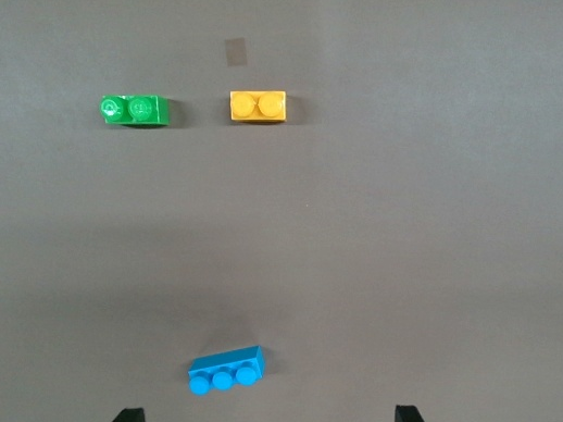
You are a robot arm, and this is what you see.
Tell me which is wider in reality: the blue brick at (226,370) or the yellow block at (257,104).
blue brick
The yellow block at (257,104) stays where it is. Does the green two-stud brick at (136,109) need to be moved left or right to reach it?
right
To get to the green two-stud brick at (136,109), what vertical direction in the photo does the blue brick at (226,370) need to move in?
up
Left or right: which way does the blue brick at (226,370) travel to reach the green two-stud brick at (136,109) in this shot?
left
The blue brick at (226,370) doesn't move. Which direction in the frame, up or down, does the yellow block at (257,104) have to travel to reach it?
down
